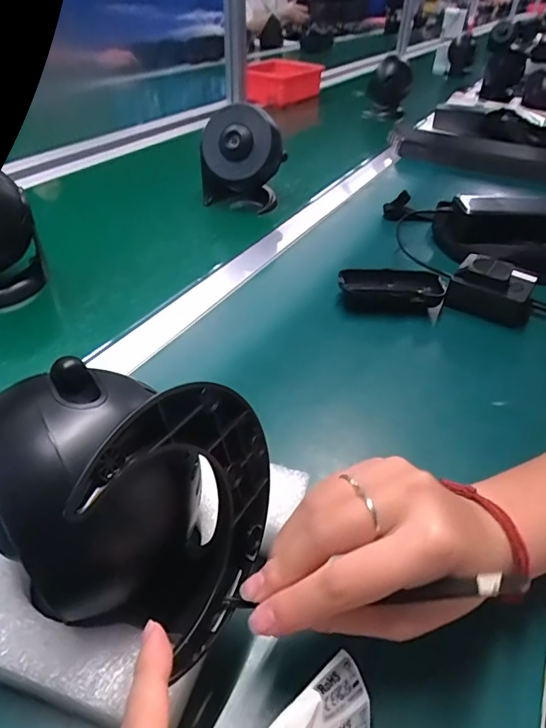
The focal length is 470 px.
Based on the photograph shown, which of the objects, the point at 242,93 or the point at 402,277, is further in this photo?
the point at 242,93

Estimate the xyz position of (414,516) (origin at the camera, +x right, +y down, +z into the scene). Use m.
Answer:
(0.059, 0.063, 0.194)

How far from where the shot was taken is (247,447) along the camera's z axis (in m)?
0.228

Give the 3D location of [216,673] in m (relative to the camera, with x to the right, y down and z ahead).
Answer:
(-0.031, 0.170, 0.256)

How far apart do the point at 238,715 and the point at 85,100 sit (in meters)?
1.524

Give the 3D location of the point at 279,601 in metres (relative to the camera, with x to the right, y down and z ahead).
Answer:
(0.003, 0.100, 0.196)

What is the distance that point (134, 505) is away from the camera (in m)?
0.216

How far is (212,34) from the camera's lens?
1969mm

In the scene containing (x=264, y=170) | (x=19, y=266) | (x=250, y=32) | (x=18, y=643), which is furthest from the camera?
(x=250, y=32)

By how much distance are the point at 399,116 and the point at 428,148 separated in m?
0.335

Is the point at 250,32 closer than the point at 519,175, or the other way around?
the point at 519,175

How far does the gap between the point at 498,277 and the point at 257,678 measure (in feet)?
1.369

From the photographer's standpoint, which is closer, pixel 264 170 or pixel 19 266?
pixel 19 266

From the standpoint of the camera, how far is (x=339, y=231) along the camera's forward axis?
0.651 m

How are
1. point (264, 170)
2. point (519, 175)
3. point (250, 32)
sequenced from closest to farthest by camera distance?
1. point (264, 170)
2. point (519, 175)
3. point (250, 32)

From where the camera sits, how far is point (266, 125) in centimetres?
63.9

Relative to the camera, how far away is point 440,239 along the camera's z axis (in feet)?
2.045

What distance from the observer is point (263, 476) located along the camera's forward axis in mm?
241

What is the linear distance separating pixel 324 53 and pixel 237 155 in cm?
182.8

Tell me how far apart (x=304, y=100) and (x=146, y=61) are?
620mm

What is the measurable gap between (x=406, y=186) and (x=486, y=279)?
493 millimetres

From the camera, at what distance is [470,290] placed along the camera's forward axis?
1.589 feet

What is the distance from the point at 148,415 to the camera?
0.171 meters
